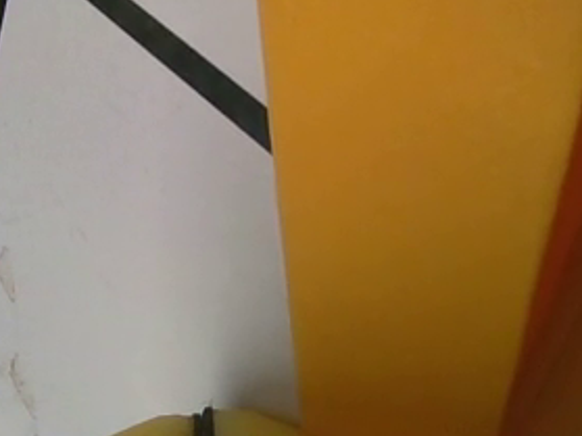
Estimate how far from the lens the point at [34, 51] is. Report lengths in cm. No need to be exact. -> 11
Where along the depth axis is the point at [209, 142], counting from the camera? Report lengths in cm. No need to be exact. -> 9
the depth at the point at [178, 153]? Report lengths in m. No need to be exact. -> 0.09
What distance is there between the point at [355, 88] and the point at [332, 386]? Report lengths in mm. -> 30
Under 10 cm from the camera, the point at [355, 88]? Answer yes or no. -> Yes
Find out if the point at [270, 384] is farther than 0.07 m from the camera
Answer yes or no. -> Yes
